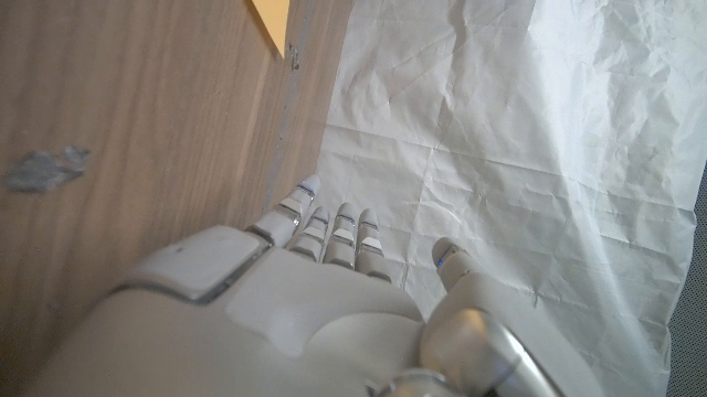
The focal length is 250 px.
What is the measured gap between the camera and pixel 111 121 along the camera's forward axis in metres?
0.095

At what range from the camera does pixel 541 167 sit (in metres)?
0.488

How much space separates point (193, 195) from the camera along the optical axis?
0.154 meters

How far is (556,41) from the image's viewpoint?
485 millimetres

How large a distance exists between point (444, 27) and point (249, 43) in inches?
18.74

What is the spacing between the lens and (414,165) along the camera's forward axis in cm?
52.9

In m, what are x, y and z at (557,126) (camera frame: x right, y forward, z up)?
(0.391, 0.481, 0.146)

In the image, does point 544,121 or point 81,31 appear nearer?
point 81,31

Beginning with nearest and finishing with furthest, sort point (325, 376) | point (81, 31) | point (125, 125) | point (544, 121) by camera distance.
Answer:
point (325, 376)
point (81, 31)
point (125, 125)
point (544, 121)

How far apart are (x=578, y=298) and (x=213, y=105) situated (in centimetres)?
70.9

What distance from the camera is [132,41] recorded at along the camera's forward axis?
0.096 metres

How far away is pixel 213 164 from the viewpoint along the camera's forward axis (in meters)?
0.168

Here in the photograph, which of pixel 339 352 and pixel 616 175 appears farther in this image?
pixel 616 175

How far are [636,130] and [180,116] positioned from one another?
0.786 metres

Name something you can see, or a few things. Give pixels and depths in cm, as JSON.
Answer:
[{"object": "paper", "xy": [271, 21], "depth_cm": 19.9}]

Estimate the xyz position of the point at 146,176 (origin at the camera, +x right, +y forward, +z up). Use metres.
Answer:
(-0.101, 0.117, 0.013)

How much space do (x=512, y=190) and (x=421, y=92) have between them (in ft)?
0.871

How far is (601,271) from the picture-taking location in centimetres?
51.5
